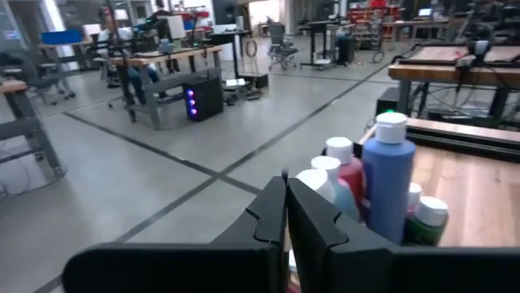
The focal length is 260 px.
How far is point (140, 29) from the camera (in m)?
3.328
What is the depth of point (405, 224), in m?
0.297
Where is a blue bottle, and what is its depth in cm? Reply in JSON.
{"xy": [388, 150], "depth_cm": 25.4}
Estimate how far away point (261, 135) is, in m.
2.928
